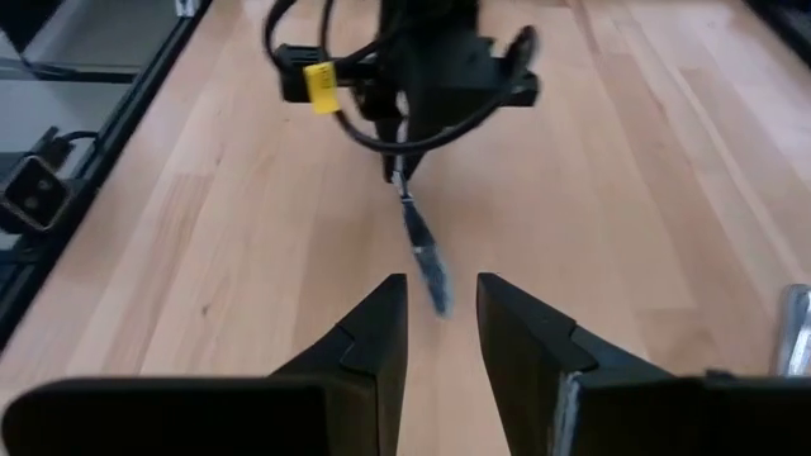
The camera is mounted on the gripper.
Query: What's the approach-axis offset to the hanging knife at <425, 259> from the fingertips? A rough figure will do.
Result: roughly 18 centimetres
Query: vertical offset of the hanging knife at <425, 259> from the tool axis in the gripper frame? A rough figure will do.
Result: down by 8 centimetres
